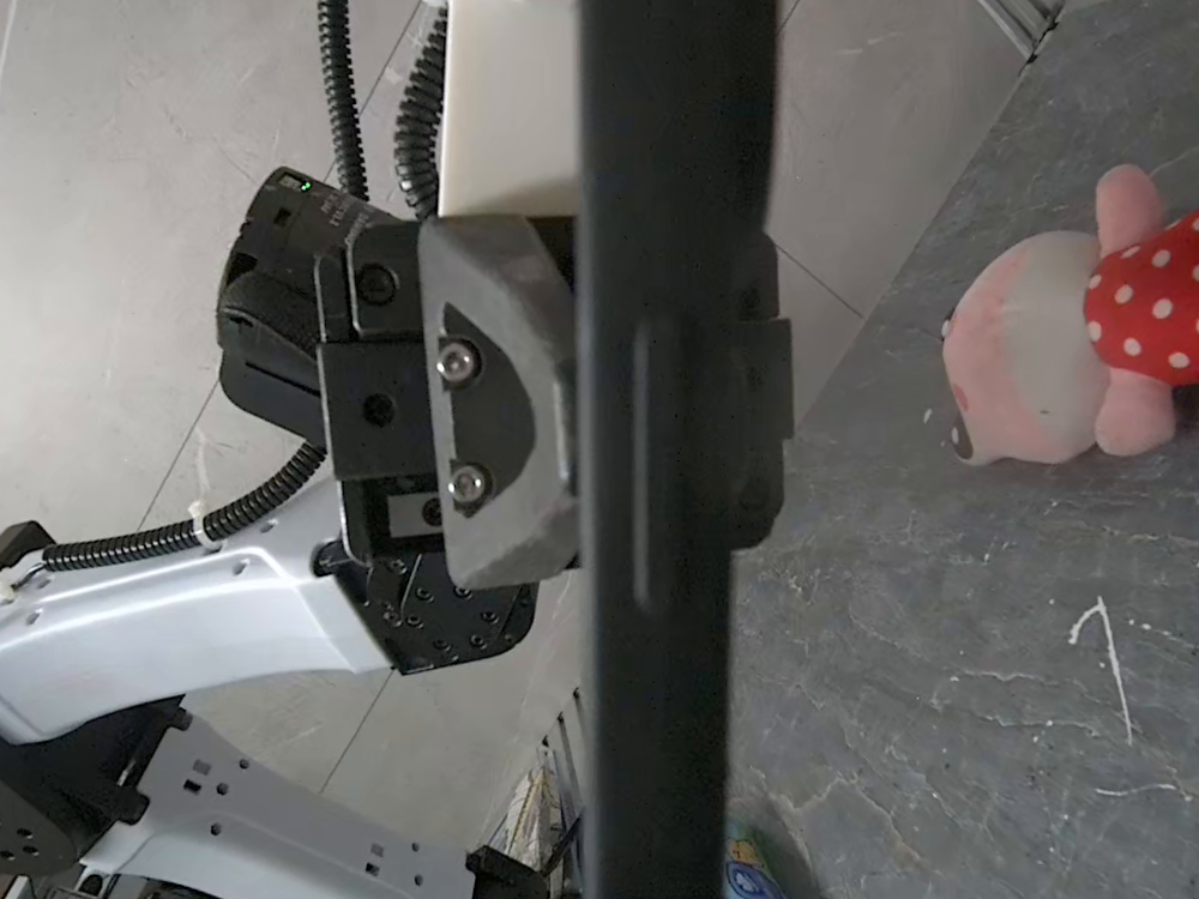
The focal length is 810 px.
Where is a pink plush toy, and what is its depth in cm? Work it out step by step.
Pixel: (1088, 324)
Endpoints: (1106, 172), (1172, 402)
Span in the image = √((1172 - 1106)² + (402 - 172)²) = 239 px
Physical span ≈ 11.0 cm
Distance from the camera = focal length · physical span / span in the image = 810 · 11.0 / 239 = 37.3 cm
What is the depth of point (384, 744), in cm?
78.9
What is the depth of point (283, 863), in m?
0.430
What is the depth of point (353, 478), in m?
0.163
